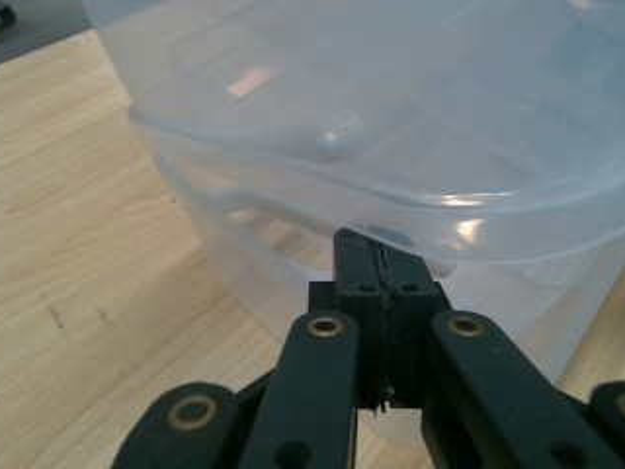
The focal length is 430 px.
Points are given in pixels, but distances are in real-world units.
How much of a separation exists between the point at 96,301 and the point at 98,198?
0.09 meters

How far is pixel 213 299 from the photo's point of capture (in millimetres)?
257

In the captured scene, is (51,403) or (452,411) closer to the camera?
(452,411)

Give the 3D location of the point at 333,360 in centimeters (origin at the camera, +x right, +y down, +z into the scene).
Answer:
(0.3, 1.9, 6.5)

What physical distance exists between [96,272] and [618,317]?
32.0cm

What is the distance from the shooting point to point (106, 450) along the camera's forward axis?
21.0 cm

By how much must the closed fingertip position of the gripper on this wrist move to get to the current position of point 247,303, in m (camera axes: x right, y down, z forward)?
(-0.052, 0.034, 0.139)

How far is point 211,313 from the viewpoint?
25.2cm

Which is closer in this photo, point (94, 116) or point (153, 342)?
point (153, 342)

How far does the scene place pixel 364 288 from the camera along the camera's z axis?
8.5cm

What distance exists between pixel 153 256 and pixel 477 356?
247mm

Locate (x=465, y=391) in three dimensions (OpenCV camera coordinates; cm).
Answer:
(2.2, 2.2, 5.9)

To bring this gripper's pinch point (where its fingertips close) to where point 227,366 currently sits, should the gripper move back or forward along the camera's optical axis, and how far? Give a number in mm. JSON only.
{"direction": "forward", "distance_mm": 120}

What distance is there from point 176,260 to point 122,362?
0.224 ft

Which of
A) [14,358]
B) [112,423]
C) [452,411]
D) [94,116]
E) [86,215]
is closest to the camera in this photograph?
[452,411]

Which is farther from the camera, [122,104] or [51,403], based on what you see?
[122,104]

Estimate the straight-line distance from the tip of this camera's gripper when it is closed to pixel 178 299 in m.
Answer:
0.17

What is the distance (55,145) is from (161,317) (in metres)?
0.18

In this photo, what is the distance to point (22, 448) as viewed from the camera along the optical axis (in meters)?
0.21

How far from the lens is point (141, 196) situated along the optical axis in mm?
306

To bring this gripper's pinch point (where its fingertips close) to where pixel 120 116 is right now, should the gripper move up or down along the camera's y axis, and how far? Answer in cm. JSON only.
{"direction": "up", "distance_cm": 10.6}

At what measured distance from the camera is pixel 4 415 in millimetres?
219

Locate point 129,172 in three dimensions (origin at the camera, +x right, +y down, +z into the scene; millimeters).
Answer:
(-136, -46, 320)

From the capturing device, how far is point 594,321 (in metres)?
0.25

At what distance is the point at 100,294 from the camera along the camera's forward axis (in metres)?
0.26

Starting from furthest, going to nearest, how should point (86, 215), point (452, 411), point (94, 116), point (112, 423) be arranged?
point (94, 116)
point (86, 215)
point (112, 423)
point (452, 411)

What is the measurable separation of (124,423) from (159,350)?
0.04 meters
